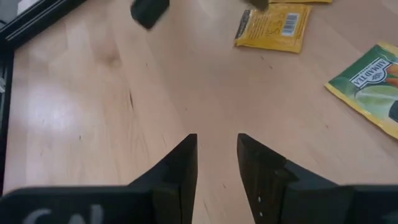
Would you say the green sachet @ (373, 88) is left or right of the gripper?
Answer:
Right, no doubt.
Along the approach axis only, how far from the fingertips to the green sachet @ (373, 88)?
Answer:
Roughly 7.2 centimetres.
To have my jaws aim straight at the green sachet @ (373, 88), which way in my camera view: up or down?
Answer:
In the picture, up.
